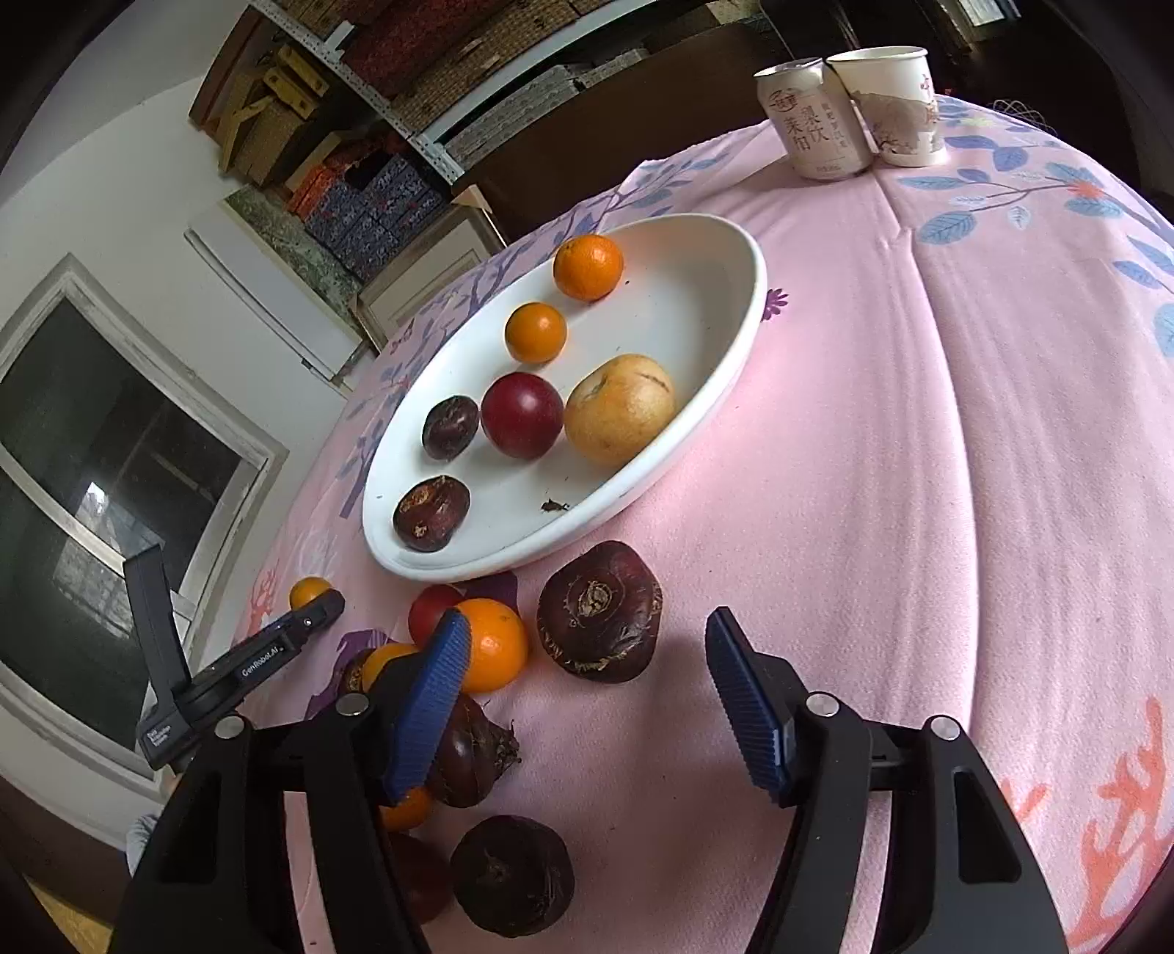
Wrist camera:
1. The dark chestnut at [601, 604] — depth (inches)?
5.2in
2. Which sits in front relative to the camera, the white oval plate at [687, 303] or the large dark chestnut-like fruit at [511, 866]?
the large dark chestnut-like fruit
